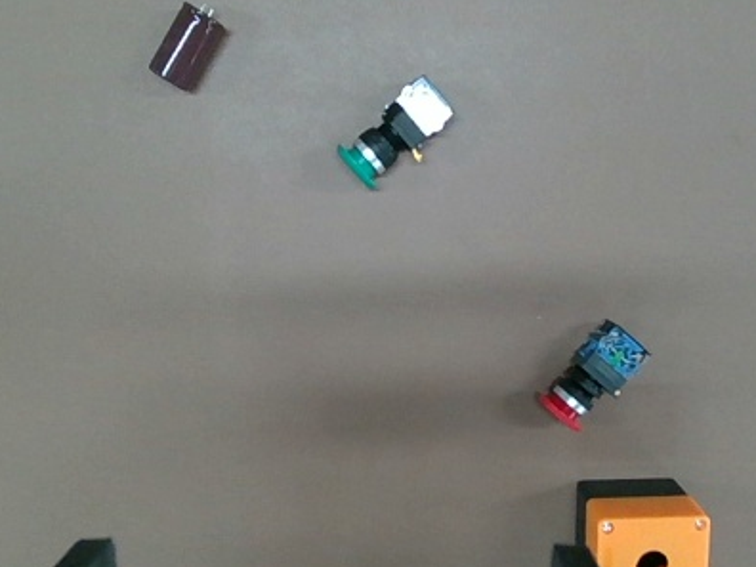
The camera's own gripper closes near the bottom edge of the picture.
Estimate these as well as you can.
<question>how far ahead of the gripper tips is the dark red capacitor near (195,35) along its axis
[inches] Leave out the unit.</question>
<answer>13.7</answer>
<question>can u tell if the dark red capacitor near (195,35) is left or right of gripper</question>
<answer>left</answer>
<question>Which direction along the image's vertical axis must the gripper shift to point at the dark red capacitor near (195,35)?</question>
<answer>up</answer>
